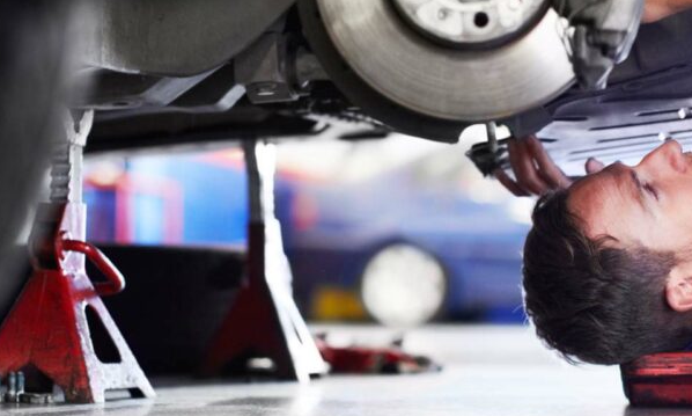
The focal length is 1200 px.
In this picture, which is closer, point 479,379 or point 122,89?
point 122,89

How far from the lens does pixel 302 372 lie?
2227mm

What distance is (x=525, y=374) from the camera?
2409mm

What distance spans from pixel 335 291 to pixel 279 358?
3.59 meters

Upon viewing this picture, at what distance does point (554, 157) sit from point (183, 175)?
10.5 feet

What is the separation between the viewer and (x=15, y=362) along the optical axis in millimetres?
1705

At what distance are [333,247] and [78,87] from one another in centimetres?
420

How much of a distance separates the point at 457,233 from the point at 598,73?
174 inches

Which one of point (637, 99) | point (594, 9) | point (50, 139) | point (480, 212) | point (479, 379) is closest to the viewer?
point (50, 139)

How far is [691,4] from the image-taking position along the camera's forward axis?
4.39ft

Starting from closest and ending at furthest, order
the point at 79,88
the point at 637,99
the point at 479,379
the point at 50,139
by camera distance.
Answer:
the point at 50,139
the point at 79,88
the point at 637,99
the point at 479,379

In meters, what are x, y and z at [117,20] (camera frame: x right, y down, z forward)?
(-0.25, -0.20, 1.30)

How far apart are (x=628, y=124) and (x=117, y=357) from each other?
2.78ft

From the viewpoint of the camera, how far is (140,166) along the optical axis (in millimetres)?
4778

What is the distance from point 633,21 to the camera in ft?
4.00

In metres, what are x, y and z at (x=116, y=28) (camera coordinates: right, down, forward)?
(-0.25, -0.19, 1.30)

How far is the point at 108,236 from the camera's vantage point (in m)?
4.44

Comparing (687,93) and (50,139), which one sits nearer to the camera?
(50,139)

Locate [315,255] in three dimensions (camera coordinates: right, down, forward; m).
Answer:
(-0.14, 0.22, 5.60)

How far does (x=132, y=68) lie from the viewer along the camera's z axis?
4.34 feet

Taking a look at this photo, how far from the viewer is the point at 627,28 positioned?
121 cm

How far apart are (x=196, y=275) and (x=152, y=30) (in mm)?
1132

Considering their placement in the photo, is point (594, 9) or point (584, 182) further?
point (584, 182)
